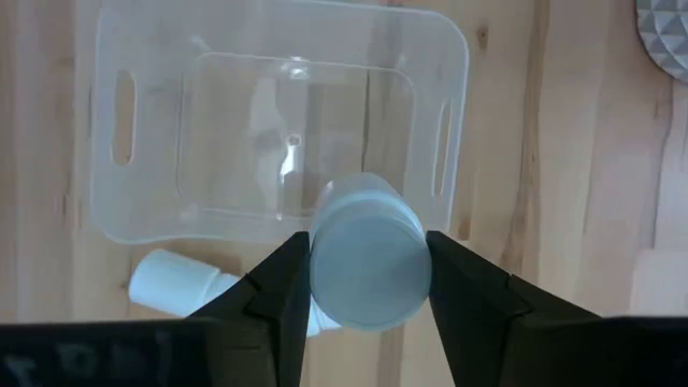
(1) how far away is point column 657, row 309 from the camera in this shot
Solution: 27.8 cm
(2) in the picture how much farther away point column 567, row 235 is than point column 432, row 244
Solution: 17.3 cm
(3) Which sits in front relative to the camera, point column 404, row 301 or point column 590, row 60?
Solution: point column 404, row 301
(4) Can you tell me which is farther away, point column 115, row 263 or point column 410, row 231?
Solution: point column 115, row 263
